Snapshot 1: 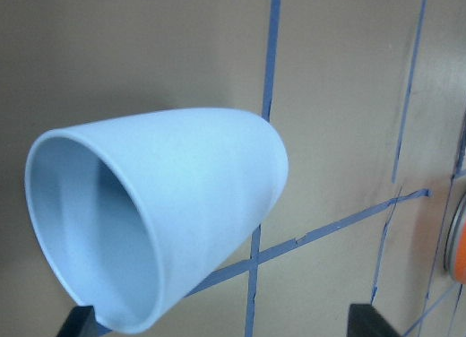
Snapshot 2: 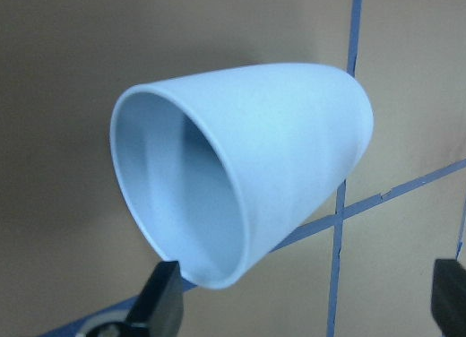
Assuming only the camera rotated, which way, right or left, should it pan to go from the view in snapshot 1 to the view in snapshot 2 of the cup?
left
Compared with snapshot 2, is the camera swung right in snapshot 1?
yes
